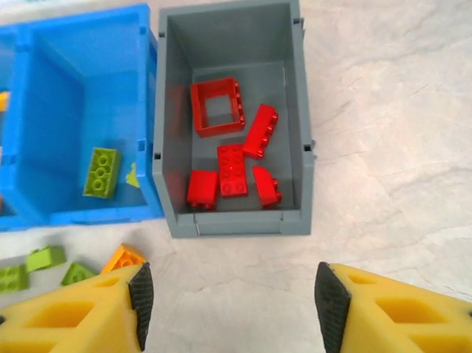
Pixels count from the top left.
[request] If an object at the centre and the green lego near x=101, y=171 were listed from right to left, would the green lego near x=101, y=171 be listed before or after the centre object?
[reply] After
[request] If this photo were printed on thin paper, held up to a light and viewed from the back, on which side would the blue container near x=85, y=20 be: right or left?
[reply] Right
